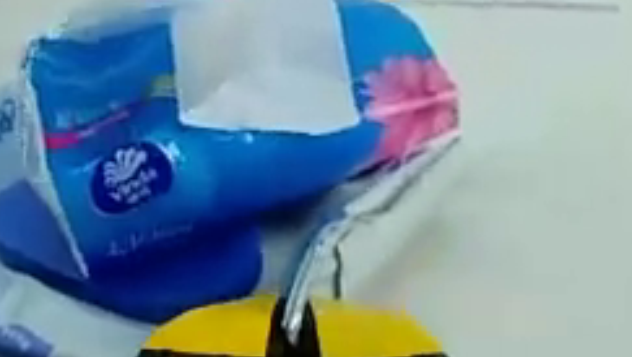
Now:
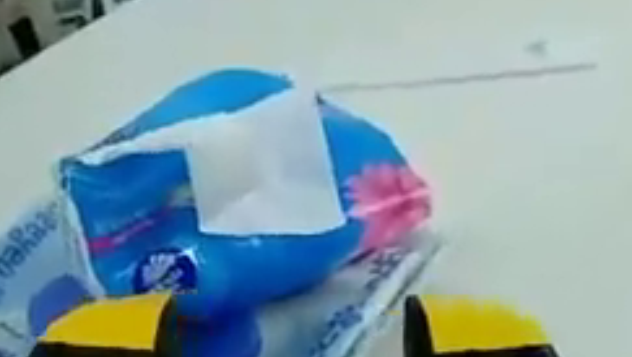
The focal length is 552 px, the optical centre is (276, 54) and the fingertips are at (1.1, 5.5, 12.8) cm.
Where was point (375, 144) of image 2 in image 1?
[400, 35]
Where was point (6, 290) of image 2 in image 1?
out of view
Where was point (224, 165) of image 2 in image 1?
[215, 45]
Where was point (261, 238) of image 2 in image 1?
[255, 134]
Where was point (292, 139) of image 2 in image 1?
[300, 23]
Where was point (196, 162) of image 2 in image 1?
[181, 40]
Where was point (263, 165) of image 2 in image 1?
[263, 49]
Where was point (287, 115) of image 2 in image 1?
out of view
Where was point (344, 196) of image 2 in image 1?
[360, 93]
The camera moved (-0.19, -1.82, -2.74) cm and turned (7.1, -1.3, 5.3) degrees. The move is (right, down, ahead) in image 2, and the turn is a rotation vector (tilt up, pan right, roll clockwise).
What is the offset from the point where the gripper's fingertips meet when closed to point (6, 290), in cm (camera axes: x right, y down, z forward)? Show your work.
Same point in image 1: out of view, so can't triangulate
Depth ≈ 23.0 cm
Right of the camera ≈ -13.3 cm
Down from the camera ≈ 11.6 cm
From the fingertips = (right, down, depth) - fingertips = (-13.3, 11.6, 23.0) - (1.1, 5.5, 12.8) = (-14.4, 6.1, 10.2) cm
If I closed now, would that point be between the fingertips? no
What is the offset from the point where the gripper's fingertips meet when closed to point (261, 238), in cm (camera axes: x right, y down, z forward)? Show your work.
Same point in image 1: (255, 134)
Lens distortion: too large to triangulate
Depth ≈ 18.6 cm
Right of the camera ≈ -0.5 cm
Down from the camera ≈ 6.4 cm
From the fingertips = (right, down, depth) - fingertips = (-0.5, 6.4, 18.6) - (1.1, 5.5, 12.8) = (-1.6, 0.9, 5.8) cm
If I closed now, would that point be between the fingertips? no
